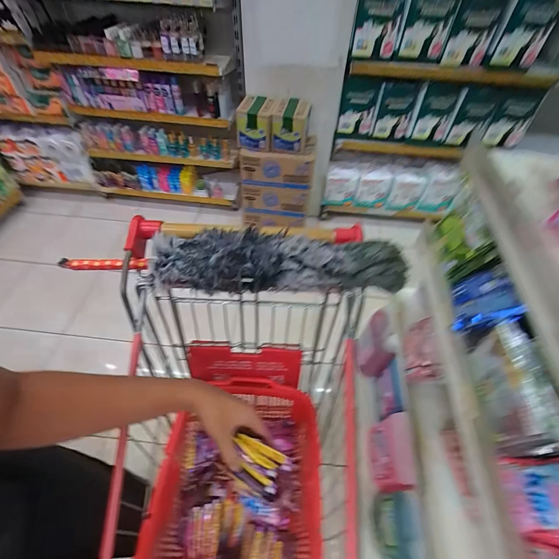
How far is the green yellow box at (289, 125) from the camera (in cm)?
145.0
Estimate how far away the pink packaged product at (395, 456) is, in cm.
88.5
